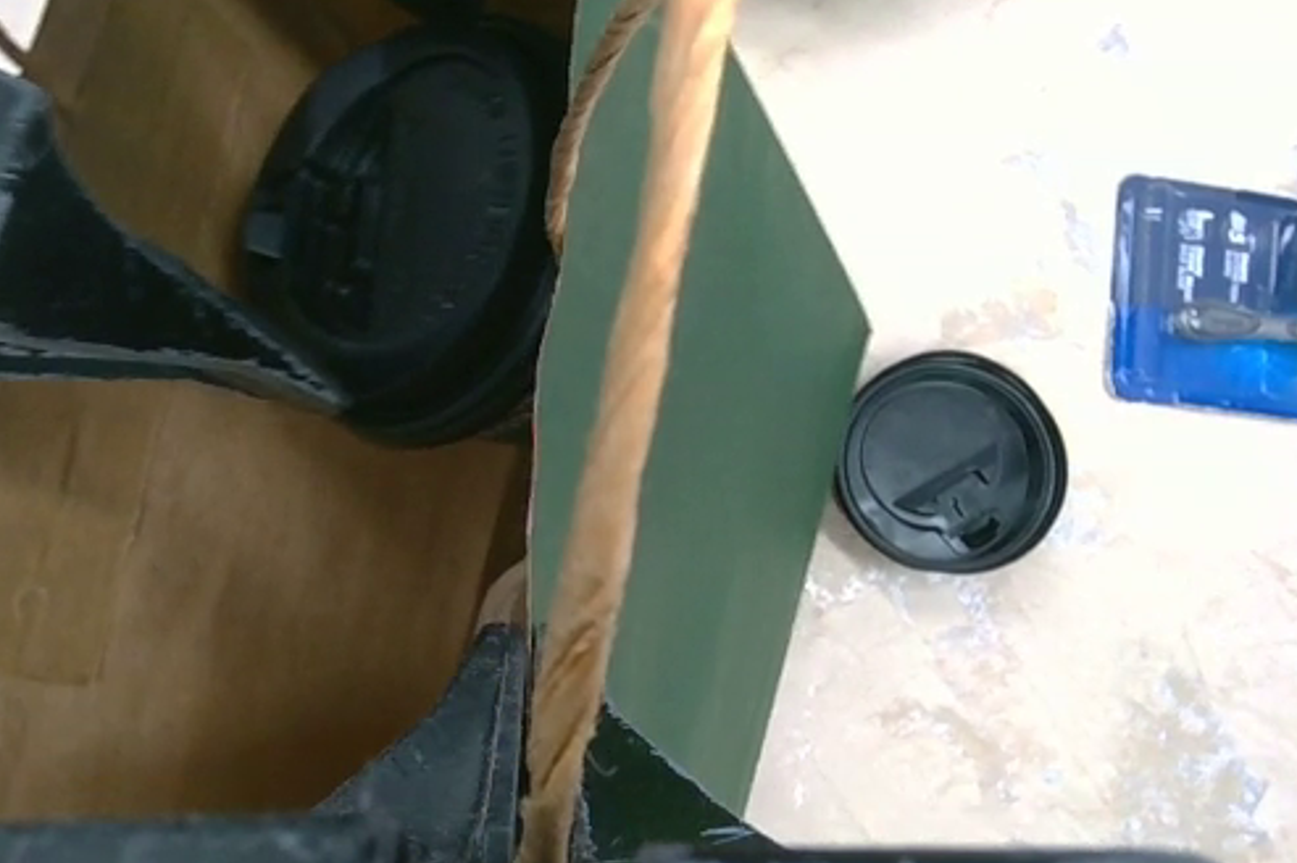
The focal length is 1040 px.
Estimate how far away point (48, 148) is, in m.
0.103
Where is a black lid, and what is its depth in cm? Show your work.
Position in the image: (951, 474)
Edge pixels: (848, 437), (1063, 491)
Size in pixels = √((1063 - 848)² + (491 - 437)²) = 222 px
Actual size ≈ 8.8 cm
Depth = focal length · actual size / size in pixels = 1040 · 8.8 / 222 = 41.2 cm
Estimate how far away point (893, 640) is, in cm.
45.0
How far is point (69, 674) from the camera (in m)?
0.210
